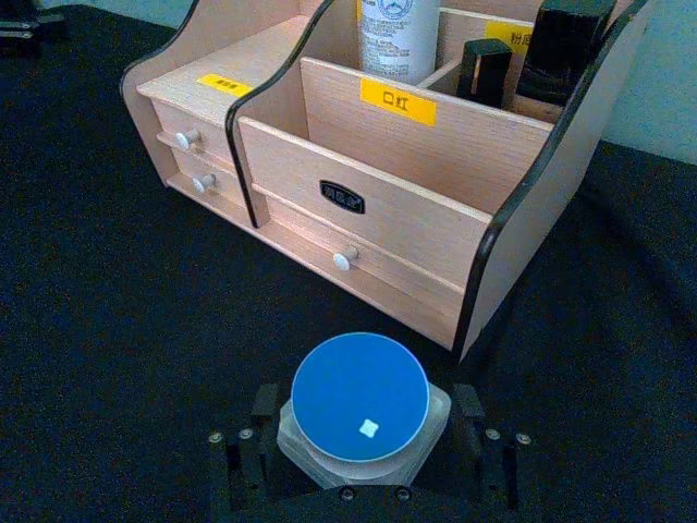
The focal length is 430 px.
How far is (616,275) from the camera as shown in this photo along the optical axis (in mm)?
263

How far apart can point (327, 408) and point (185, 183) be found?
0.25 m

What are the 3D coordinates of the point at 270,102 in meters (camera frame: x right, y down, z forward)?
(-0.046, -0.098, 0.263)

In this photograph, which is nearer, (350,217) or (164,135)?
(350,217)

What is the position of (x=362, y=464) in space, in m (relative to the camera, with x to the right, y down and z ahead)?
(0.006, 0.072, 0.152)

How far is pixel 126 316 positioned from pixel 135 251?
60 mm

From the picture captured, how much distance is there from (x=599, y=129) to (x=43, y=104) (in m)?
0.56

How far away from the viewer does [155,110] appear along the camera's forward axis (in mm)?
316

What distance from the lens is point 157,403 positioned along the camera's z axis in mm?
226

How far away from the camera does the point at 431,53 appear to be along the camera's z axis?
0.821 ft

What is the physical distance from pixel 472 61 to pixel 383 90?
4.9cm

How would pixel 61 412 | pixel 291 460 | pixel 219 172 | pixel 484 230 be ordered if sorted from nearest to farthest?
pixel 484 230
pixel 291 460
pixel 61 412
pixel 219 172

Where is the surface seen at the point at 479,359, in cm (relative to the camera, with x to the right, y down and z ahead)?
(7.2, 5.3, 23.1)

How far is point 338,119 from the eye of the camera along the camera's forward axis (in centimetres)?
27.6

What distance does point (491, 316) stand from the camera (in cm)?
24.7

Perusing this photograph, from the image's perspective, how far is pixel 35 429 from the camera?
0.22 metres

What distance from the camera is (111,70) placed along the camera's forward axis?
0.54m

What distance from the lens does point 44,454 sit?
0.693 ft

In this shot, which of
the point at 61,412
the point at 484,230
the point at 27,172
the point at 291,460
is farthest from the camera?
the point at 27,172

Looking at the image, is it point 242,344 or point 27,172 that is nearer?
point 242,344

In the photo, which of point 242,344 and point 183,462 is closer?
point 183,462

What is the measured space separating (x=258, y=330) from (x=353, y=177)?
10.8 cm

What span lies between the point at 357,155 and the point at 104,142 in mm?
282
